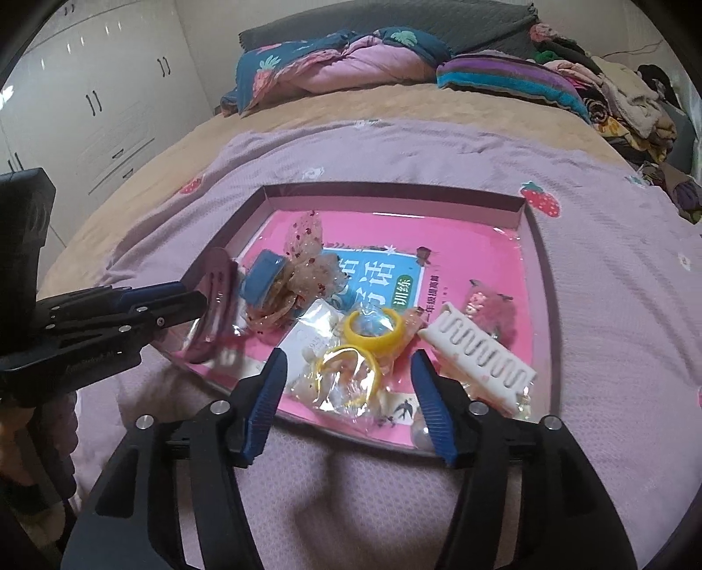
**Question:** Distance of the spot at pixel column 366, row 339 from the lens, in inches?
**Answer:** approx. 5.9 inches

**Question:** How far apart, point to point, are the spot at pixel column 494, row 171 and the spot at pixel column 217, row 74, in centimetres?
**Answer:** approx. 278.3 centimetres

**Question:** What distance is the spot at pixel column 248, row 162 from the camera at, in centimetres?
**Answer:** approx. 45.0 centimetres

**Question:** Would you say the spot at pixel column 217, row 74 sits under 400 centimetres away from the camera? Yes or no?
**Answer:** yes

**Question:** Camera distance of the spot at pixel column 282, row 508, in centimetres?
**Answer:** approx. 12.2 centimetres

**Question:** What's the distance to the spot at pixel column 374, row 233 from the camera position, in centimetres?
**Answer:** approx. 26.2 centimetres

